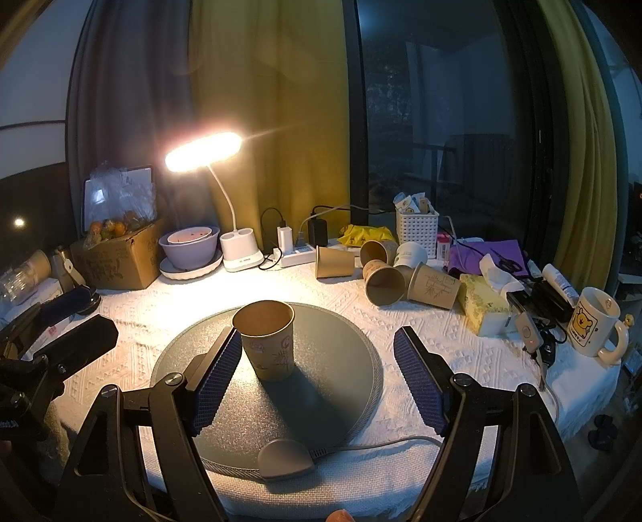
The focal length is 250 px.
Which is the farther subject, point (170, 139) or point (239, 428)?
point (170, 139)

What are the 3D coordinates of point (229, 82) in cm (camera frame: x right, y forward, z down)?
(-20.3, 43.1, -41.5)

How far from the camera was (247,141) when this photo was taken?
0.51m

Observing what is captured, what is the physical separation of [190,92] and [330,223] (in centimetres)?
49.9

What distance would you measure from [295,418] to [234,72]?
2.154ft

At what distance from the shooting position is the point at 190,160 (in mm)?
410

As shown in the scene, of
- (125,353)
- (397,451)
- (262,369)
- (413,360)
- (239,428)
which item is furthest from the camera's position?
(125,353)

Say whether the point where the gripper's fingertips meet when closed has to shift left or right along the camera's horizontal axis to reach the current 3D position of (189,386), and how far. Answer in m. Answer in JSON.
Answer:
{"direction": "left", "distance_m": 0.043}

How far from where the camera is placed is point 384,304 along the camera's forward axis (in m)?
0.42

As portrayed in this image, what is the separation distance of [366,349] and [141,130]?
761 millimetres

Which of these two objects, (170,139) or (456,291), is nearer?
(456,291)

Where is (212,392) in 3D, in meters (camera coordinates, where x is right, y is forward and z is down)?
(-0.036, 0.072, 0.045)

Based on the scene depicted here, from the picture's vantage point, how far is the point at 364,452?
183mm

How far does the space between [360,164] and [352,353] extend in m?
0.50

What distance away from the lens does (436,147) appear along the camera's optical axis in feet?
2.35

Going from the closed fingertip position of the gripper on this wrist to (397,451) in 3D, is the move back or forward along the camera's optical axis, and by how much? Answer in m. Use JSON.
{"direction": "forward", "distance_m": 0.049}

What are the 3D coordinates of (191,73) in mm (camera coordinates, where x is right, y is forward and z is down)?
(-299, 401, -450)

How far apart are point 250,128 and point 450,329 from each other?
57.5cm

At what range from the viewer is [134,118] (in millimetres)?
461

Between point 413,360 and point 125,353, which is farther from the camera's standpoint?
point 125,353

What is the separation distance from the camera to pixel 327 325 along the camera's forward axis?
1.239 ft

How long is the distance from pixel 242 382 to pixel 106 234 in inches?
18.96

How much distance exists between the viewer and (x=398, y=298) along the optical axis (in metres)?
0.41

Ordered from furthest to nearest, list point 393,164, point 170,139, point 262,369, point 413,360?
point 393,164 > point 170,139 > point 262,369 > point 413,360

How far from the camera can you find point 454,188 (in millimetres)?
796

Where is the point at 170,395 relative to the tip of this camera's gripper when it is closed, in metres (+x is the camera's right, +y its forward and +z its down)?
(-0.046, -0.071, 0.004)

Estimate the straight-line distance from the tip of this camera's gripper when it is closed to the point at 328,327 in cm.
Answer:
25.2
